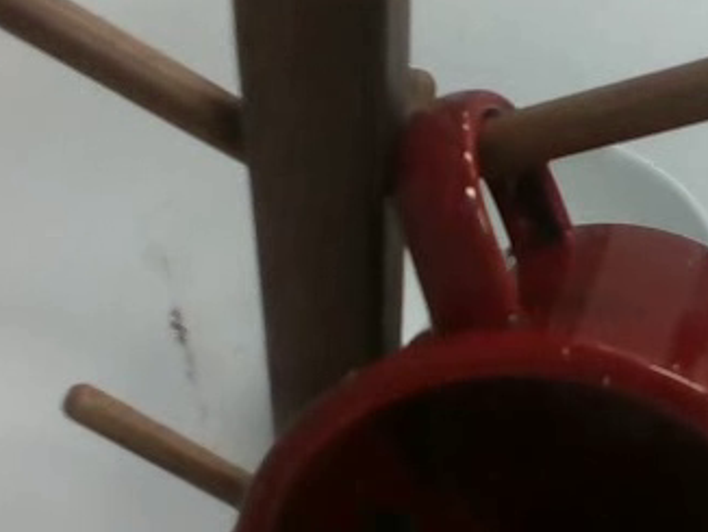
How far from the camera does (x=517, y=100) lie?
2.125 feet

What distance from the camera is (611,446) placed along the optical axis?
0.790 feet

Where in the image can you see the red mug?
[698,350]

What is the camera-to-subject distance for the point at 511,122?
20.5 cm

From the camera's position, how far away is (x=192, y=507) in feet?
1.632

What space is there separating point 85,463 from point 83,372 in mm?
44

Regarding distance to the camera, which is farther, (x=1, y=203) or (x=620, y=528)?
(x=1, y=203)

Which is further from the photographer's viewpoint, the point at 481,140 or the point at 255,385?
the point at 255,385

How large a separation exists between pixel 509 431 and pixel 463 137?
0.068 meters

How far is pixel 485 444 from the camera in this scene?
0.808 ft

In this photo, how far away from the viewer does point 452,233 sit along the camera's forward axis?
0.640 ft

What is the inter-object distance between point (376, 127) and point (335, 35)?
1.8cm

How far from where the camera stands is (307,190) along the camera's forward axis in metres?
0.211

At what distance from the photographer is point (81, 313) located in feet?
1.845

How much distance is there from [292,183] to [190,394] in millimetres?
334

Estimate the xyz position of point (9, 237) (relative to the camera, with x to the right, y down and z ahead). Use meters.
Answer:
(-0.148, -0.012, 0.592)

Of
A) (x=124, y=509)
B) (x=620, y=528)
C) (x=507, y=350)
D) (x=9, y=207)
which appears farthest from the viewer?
(x=9, y=207)

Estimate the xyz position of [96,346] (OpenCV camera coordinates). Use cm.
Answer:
(-10.4, 3.3, 55.1)
